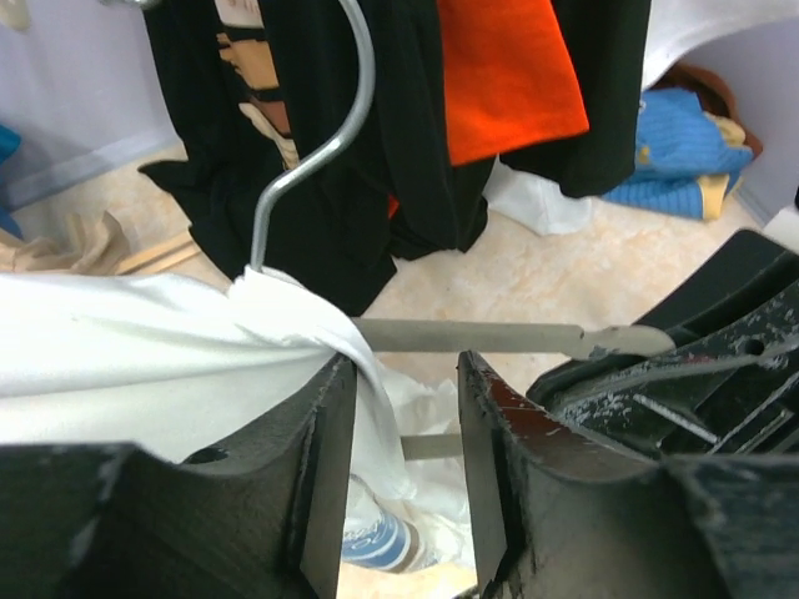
Prompt: Where does the orange garment at pixel [512, 87] sit, left or right, with respect to the gripper? Return JSON.
Response: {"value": "right"}

Prompt: Are the gripper fingertips closer than 70cm to the white fabric at pixel [683, 25]? Return JSON.
Response: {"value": true}

Prompt: Robot, how far forward along the gripper's axis is the orange garment at pixel [512, 87] from your fingertips, in cm? Return JSON.
Response: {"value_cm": 24.5}

